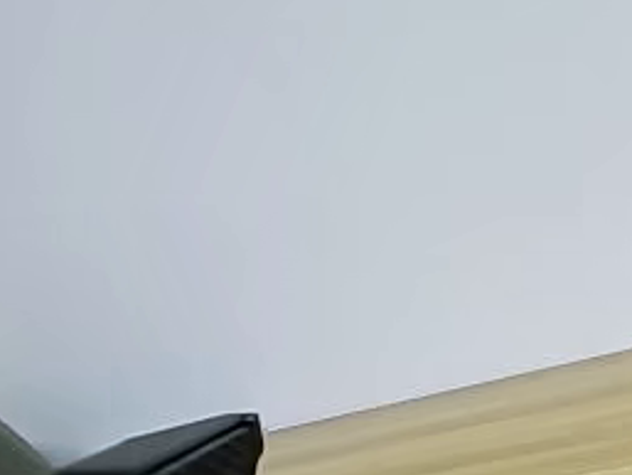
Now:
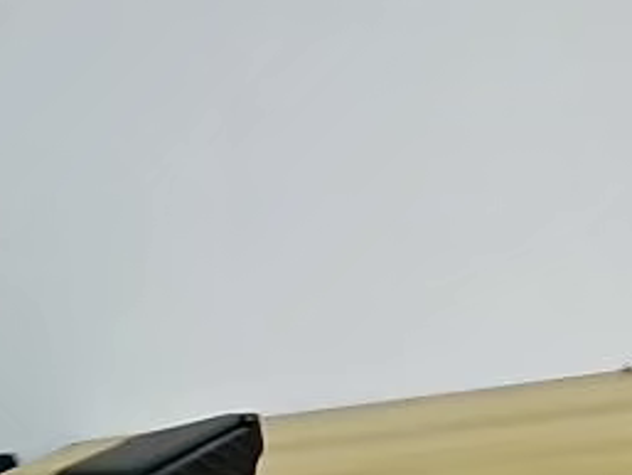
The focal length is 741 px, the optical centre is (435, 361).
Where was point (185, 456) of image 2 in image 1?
on the gripper
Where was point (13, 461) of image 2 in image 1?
hidden
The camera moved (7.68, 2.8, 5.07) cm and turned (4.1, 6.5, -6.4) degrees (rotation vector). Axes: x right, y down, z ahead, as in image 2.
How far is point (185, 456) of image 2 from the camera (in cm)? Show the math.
In image 1: it moves with the camera, so can't triangulate
Depth: about 8.0 cm
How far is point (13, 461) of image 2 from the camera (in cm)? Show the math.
In image 1: hidden, so can't triangulate
Depth: about 90.6 cm
